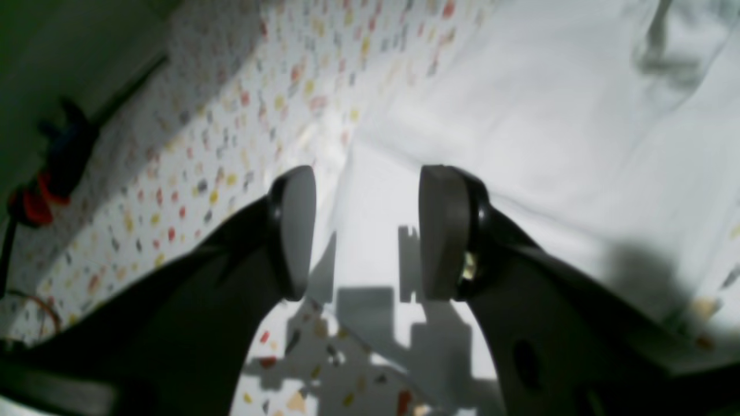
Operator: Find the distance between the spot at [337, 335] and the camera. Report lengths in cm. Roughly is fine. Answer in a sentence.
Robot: Relative to the camera, the spot at [337, 335] sits at a depth of 23 centimetres.
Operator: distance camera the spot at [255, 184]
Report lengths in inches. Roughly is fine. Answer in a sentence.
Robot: Along the camera's viewing axis, the spot at [255, 184] is 12 inches out.
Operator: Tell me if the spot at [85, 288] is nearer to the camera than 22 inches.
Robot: yes
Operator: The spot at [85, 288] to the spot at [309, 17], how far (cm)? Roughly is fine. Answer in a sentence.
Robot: A straight line from the spot at [85, 288] to the spot at [309, 17] would be 38 centimetres long.
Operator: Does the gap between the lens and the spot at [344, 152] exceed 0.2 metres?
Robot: yes
